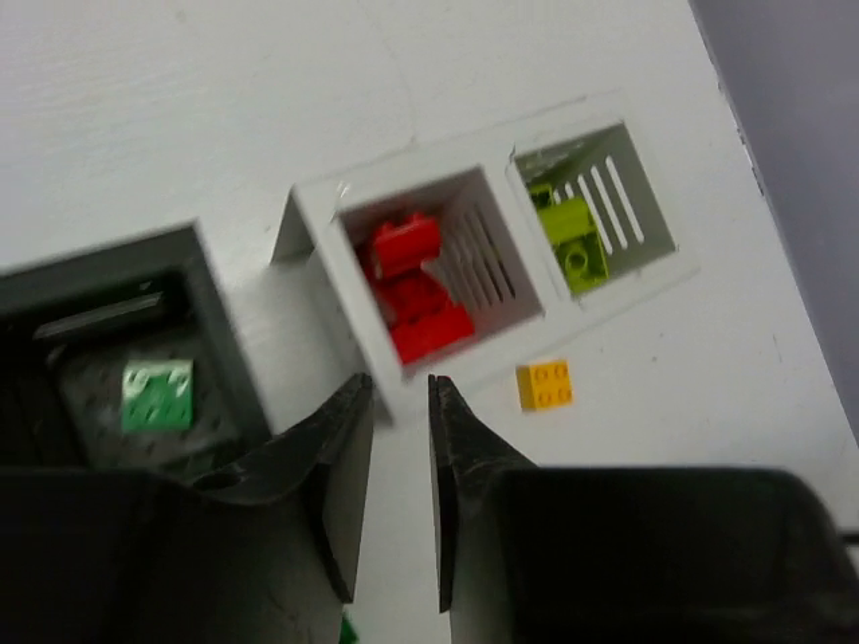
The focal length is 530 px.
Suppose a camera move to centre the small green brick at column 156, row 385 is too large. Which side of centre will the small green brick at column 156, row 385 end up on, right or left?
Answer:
right
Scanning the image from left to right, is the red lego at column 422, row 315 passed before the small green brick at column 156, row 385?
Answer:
no
